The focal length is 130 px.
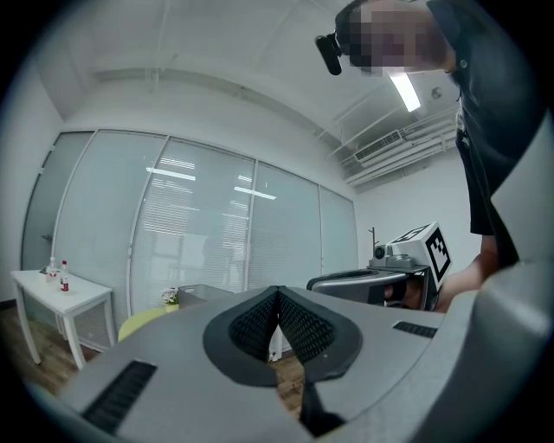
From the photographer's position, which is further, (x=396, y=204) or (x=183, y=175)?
(x=396, y=204)

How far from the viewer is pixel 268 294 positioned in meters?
0.09

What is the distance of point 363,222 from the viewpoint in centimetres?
248.2

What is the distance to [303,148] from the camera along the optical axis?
2122 millimetres

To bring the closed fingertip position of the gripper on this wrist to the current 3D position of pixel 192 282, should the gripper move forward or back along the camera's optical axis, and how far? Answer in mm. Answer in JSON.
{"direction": "forward", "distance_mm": 884}

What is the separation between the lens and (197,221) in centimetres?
112.6

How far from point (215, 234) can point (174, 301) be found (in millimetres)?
677

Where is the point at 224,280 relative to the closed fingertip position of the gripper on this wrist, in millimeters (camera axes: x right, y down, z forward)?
(-513, 505, 1027)

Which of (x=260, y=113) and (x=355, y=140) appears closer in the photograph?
(x=260, y=113)

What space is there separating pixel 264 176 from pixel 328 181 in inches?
51.73

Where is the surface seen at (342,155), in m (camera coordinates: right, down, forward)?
(1.513, -1.574, 2.681)

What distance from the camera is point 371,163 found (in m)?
2.07

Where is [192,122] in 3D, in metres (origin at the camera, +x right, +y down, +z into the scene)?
(-1.065, -1.256, 1.227)

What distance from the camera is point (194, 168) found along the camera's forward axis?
1.19 meters

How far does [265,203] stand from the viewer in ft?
4.99

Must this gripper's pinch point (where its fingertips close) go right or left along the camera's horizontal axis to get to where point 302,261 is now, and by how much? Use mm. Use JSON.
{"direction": "right", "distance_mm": 310}

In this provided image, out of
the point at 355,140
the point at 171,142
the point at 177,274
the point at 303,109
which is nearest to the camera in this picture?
the point at 177,274

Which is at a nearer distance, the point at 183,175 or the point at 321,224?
the point at 183,175

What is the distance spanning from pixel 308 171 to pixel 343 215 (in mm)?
1042

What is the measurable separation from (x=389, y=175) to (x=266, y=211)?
108.87 inches

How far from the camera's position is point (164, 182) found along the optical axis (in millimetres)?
1012

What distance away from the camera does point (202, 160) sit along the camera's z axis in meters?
1.25

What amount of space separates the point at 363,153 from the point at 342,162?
704 millimetres

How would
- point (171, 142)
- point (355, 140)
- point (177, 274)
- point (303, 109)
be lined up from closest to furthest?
point (177, 274), point (171, 142), point (303, 109), point (355, 140)

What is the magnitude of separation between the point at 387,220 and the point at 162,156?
3.60 meters

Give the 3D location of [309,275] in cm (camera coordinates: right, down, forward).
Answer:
(41.9, 70.3, 162.9)

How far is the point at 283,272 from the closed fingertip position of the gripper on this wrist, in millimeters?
1442
